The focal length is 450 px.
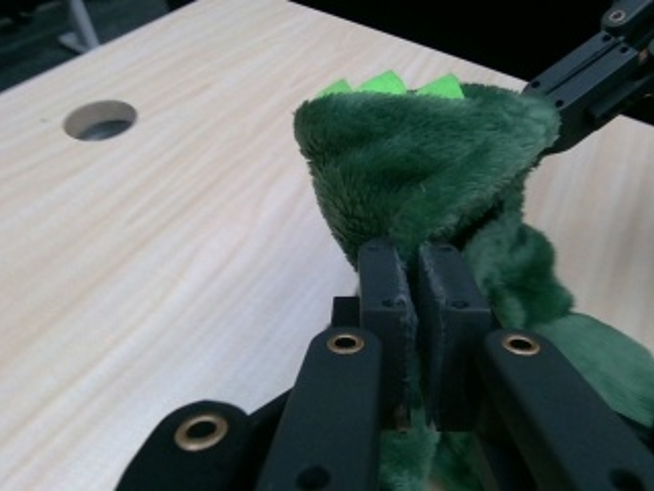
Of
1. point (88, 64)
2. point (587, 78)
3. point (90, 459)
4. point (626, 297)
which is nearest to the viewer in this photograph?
point (587, 78)

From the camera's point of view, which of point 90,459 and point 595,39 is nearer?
point 595,39

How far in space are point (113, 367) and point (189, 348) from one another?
0.115ft

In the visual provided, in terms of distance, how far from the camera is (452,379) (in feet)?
0.254

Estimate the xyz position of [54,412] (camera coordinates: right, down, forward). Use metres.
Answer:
(-0.121, 0.075, 0.209)

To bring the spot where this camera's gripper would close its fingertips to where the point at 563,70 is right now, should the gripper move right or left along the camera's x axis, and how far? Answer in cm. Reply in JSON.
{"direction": "right", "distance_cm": 6.8}

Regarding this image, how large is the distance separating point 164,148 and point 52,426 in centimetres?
18.9

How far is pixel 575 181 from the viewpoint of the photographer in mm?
309

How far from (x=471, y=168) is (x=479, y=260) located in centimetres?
3.7

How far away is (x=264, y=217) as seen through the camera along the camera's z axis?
283 mm

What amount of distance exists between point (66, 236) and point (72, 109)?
0.426 feet

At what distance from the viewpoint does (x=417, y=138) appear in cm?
10.4

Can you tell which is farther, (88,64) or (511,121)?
(88,64)

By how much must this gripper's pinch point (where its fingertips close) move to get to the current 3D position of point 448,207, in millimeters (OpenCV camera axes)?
(9, -16, -11)

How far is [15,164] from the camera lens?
1.019 feet

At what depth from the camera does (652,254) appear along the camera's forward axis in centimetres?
26.8

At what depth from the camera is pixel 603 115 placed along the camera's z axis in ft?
0.477

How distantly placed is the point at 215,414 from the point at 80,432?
17.9 cm

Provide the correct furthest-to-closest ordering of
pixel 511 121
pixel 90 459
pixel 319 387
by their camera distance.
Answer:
1. pixel 90 459
2. pixel 511 121
3. pixel 319 387

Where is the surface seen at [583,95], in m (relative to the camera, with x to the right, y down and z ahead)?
(0.087, -0.051, 0.143)

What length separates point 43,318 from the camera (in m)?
0.239

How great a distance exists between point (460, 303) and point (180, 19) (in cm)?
45.9

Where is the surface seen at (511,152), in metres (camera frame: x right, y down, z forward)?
(0.042, -0.021, 0.096)

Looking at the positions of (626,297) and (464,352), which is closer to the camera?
(464,352)

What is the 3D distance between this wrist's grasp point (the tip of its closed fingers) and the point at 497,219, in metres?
0.036

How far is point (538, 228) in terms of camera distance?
0.922 ft

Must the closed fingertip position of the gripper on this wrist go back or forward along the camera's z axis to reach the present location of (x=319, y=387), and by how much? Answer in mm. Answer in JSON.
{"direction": "back", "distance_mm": 51}
